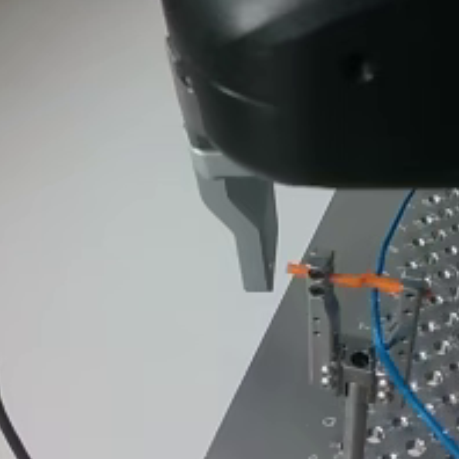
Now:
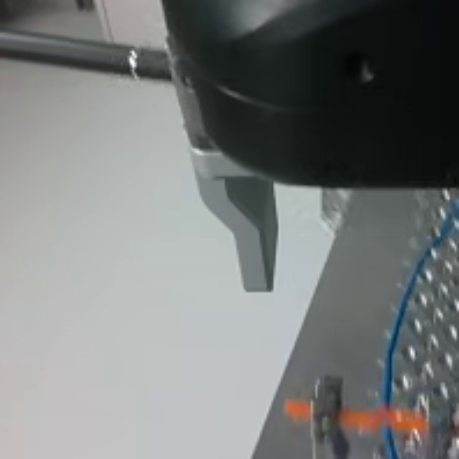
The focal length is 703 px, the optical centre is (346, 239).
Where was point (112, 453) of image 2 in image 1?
[133, 362]
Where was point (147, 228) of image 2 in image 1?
[176, 153]
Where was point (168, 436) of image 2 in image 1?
[186, 352]
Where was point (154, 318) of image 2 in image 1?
[179, 241]
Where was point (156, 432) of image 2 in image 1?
[175, 347]
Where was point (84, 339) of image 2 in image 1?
[112, 255]
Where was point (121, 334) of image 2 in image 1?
[147, 254]
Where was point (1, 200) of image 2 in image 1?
[37, 116]
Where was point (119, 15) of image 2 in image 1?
out of view
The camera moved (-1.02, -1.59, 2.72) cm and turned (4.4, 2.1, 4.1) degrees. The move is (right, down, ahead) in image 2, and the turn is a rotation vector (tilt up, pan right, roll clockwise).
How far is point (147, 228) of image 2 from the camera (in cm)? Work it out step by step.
Same point in image 1: (176, 153)
Lens distortion: small
Without the rotation = (176, 153) rotated by (-4.4, -2.1, -4.1) degrees = (146, 220)
Shift in y = 220 - 228 = -8 px, too small to triangulate
Depth ≈ 152.4 cm
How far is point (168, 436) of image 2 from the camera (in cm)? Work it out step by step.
Same point in image 1: (186, 352)
Lens distortion: small
Without the rotation = (186, 352) rotated by (-4.4, -2.1, -4.1) degrees = (167, 422)
Shift in y = 422 - 436 = -14 px
Pixels from centre = 422 - 239 = 183 px
Depth = (focal length * move down - pixels from centre * move ahead) / shift = (703 * (-1.59) - 183 * 2.72) / (-14) = (-1117.77 - 497.76) / (-14) = -1615.53 / (-14) = 115.4 cm
